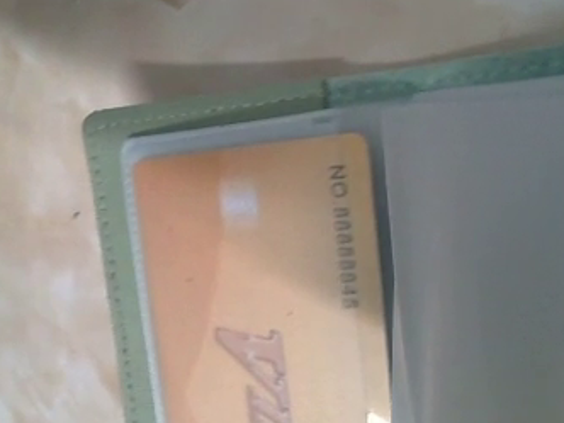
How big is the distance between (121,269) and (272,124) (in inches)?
2.00

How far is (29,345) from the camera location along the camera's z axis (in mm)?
206

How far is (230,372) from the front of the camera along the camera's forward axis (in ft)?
0.43

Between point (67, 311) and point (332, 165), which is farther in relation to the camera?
point (67, 311)

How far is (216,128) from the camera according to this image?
12.8 cm

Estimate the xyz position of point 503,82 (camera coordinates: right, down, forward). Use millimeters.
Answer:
(34, -20, 104)

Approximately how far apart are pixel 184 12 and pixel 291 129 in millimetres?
44

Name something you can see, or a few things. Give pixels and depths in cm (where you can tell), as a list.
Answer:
- orange-yellow credit card (257, 369): 12.8 cm
- translucent sleeve page (495, 335)
- card holder (223, 106): 13.4 cm

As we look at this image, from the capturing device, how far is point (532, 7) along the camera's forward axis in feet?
0.34

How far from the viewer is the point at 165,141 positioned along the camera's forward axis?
13.4 cm

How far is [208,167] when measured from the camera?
5.05 inches

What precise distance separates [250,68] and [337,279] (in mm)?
48

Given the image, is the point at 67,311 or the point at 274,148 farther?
the point at 67,311

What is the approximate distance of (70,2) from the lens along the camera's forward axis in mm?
167

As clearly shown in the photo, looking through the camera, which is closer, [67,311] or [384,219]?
[384,219]

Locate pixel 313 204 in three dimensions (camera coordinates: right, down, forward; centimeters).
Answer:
(0.5, -0.1, 11.6)

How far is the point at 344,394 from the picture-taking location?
11.8cm
